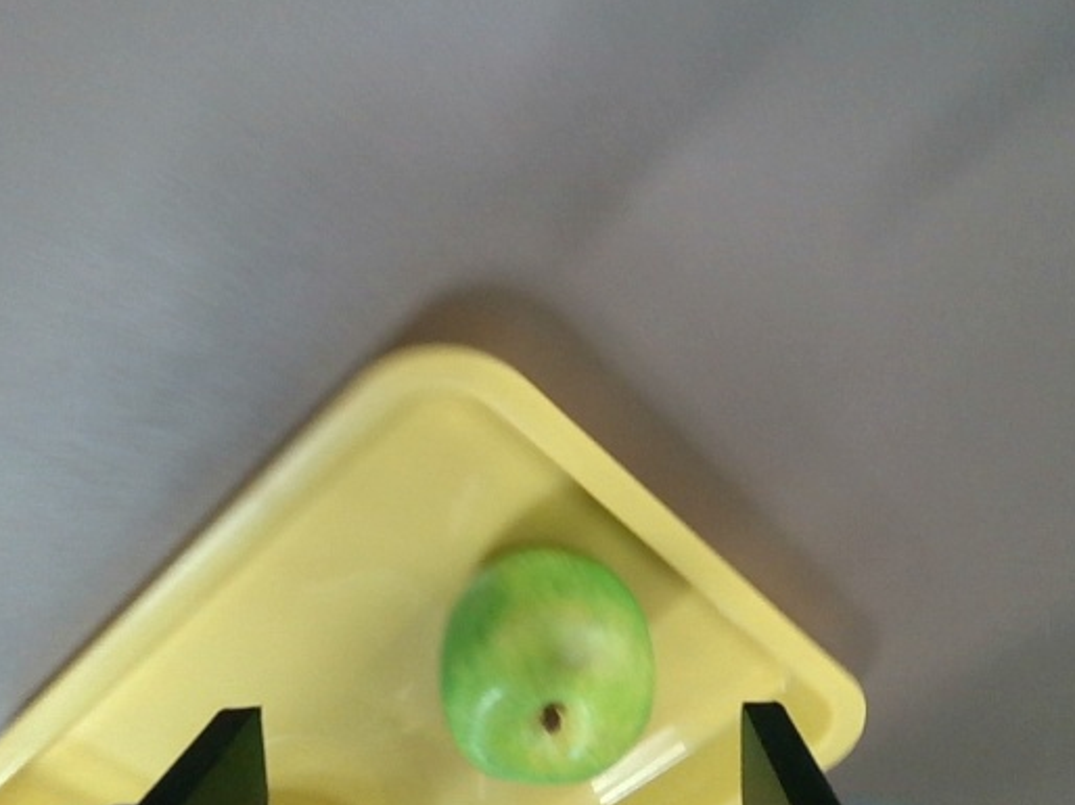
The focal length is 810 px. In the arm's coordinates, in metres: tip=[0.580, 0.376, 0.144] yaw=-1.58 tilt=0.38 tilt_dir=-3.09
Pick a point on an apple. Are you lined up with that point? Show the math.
Apple: pixel (549, 665)
Spot straight below the gripper: (511, 398)
Offset right in the picture ≈ 0.011 m
Offset up in the picture ≈ -0.075 m
Picture right, in the arm's axes = (cos(yaw), sin(yaw)) = (cos(-1.58), sin(-1.58)) = (-0.009, -1.000)
Picture up, in the arm's axes = (-sin(yaw), cos(yaw)) = (1.000, -0.009)
Move = offset right × picture right + offset up × picture up = 0.011 × (-0.009, -1.000) + (-0.075) × (1.000, -0.009) = (-0.075, -0.010) m
New position = tip + move = (0.580, 0.376) + (-0.075, -0.010) = (0.505, 0.366) m
Length of the move = √((-0.075)² + (-0.010)²) = 0.076 m
Lined up (within 0.02 m)? 0.076 ≥ 0.02, so no
